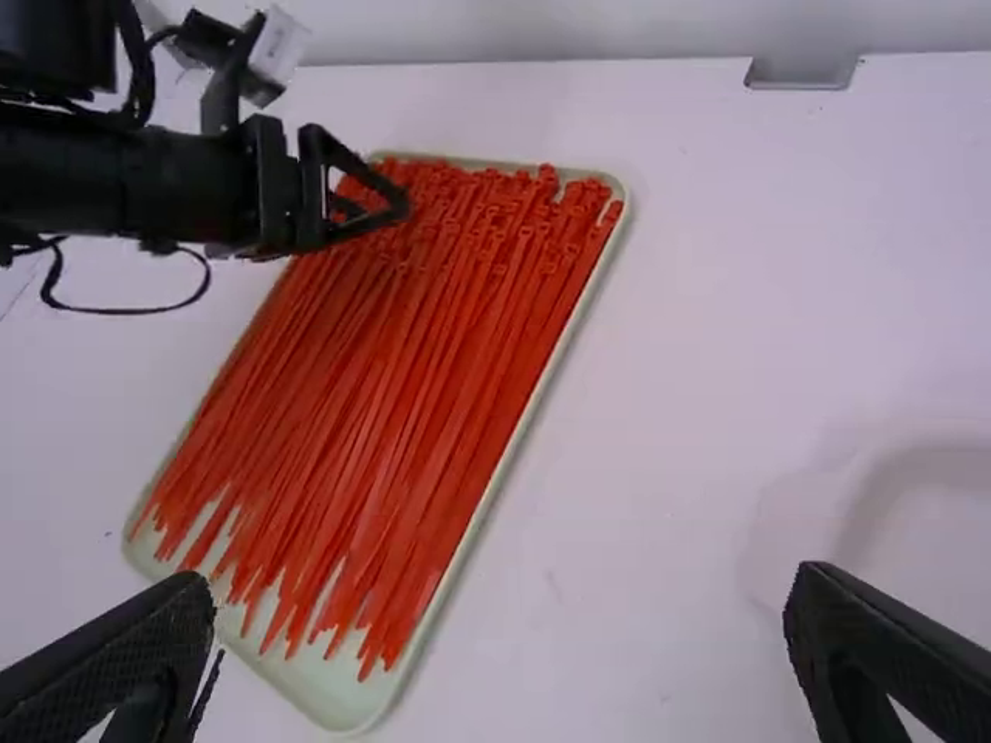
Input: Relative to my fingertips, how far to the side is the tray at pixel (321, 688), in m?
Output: left by 0.099 m
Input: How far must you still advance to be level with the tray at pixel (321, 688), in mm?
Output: 154 mm
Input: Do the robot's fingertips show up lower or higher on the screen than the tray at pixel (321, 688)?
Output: higher
